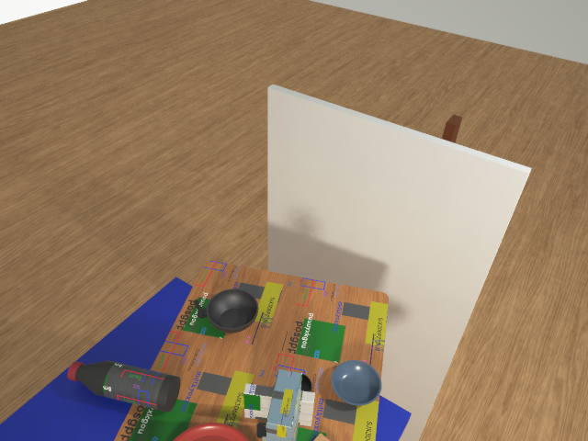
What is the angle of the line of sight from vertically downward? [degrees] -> 50 degrees
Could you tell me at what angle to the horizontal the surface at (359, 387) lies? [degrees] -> 0 degrees
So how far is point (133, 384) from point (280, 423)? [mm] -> 282 millimetres
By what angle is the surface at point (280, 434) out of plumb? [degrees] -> 0 degrees
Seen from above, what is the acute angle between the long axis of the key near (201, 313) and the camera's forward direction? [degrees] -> 40 degrees
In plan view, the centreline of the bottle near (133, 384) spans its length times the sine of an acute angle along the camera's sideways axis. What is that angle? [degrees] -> 79 degrees
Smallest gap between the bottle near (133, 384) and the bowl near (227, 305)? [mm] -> 115 millimetres
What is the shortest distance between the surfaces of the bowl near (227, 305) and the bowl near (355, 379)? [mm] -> 172 millimetres
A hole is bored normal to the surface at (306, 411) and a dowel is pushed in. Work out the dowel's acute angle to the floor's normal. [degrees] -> 90 degrees
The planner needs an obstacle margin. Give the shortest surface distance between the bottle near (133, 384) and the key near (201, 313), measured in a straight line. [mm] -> 149 millimetres
